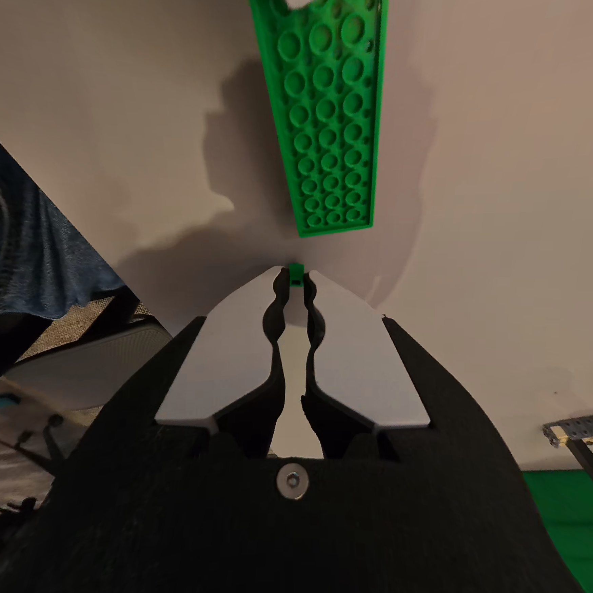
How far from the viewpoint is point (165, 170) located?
12.2cm

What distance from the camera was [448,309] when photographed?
0.171 meters

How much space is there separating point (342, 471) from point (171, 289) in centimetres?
14.7

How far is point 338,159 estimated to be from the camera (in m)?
0.094

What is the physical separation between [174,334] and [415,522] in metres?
0.180

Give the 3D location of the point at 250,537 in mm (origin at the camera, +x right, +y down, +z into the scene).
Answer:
(-7, 38, 43)

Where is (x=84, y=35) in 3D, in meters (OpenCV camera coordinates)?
(-0.074, -0.091, 0.093)

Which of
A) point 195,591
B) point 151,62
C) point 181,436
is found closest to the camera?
point 195,591

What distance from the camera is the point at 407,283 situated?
15.9 centimetres

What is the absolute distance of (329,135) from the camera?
0.294 feet

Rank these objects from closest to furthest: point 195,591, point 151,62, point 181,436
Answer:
1. point 195,591
2. point 181,436
3. point 151,62

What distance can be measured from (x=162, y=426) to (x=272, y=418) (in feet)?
0.093

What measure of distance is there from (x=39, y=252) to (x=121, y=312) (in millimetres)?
235

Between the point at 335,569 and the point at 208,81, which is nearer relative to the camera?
the point at 335,569

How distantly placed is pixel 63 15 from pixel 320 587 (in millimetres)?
167

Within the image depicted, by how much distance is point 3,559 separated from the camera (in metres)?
1.212

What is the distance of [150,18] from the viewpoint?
3.56 inches

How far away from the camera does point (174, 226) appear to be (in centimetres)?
13.9

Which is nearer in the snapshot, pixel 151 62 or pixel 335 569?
pixel 335 569

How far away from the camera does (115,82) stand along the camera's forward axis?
0.334 feet

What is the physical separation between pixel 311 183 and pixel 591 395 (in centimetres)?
29.6

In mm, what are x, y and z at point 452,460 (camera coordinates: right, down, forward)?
(32, 33, 57)
